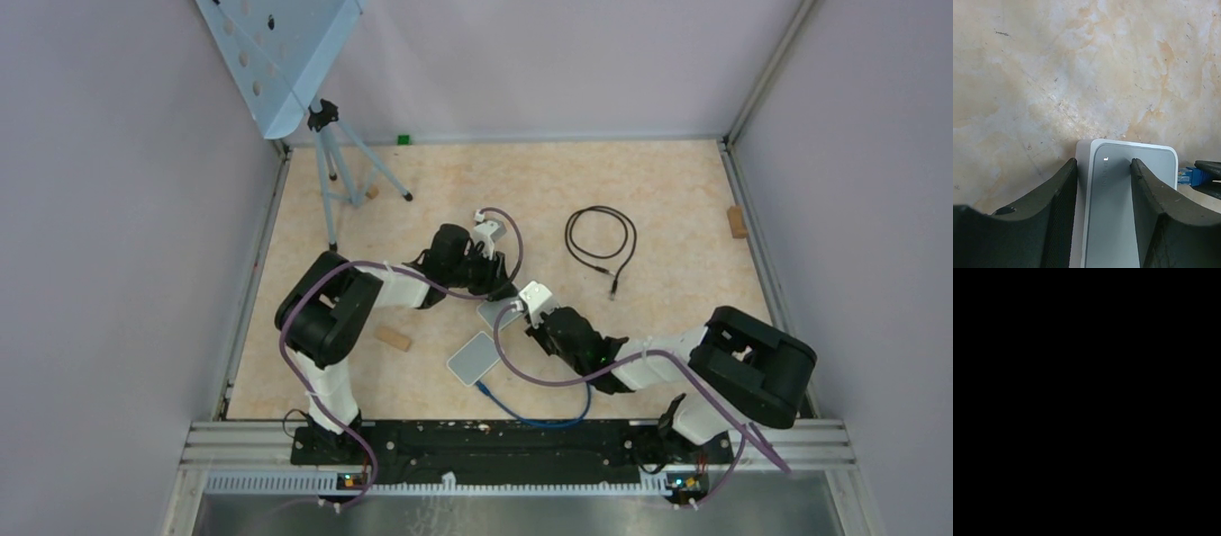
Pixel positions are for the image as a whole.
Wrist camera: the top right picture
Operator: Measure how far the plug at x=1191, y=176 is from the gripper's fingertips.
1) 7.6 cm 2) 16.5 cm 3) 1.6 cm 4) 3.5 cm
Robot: 1) 7.6 cm
